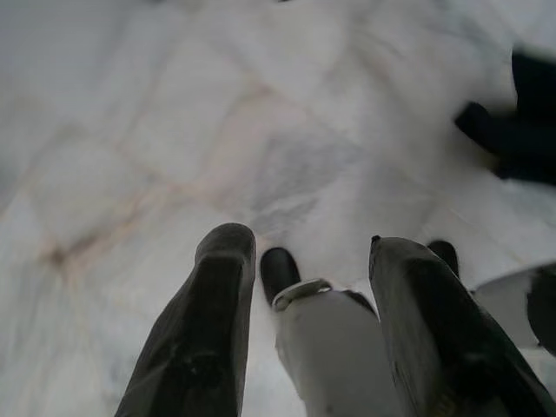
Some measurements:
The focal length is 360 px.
Measure the straight-line distance from the surface at (x=298, y=184) to the surface at (x=382, y=50). (Unit: mm) Answer in JSON. -> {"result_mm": 328}
Of the surface at (x=258, y=154) and the surface at (x=412, y=282), which one is farther from the camera? Answer in JSON. -> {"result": "surface at (x=258, y=154)"}
is the surface at (x=129, y=270) nearer to camera compared to the surface at (x=455, y=287)
Answer in JSON. -> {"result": false}
What's the as-the-crow-flies distance from the surface at (x=455, y=287) to the surface at (x=129, y=270) (mm)? Answer in JSON. -> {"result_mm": 664}
